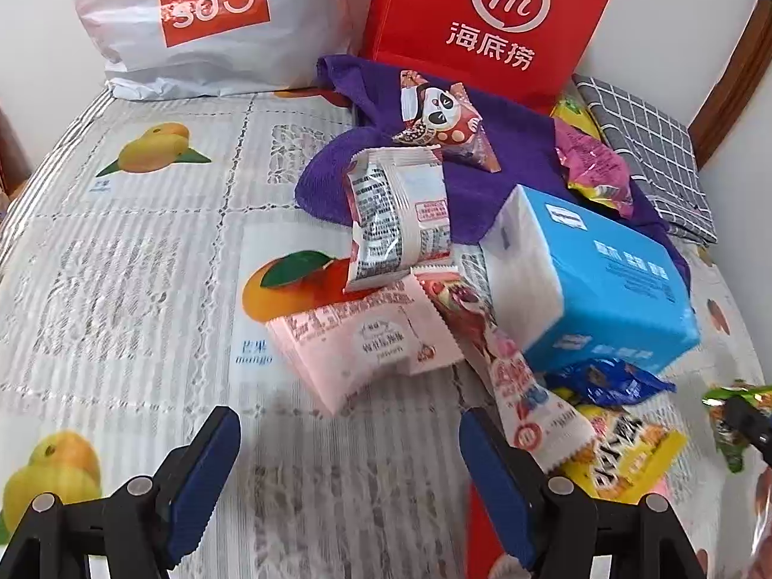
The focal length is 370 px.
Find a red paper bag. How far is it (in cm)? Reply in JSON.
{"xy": [479, 24], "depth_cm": 25.2}
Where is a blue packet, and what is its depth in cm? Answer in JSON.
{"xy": [601, 380], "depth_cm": 14.8}
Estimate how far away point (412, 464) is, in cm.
14.9
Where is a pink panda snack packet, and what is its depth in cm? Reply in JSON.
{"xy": [344, 345], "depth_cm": 15.3}
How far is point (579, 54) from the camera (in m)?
0.262
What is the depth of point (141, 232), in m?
0.184
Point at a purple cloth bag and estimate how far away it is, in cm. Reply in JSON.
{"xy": [519, 134], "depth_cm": 33.4}
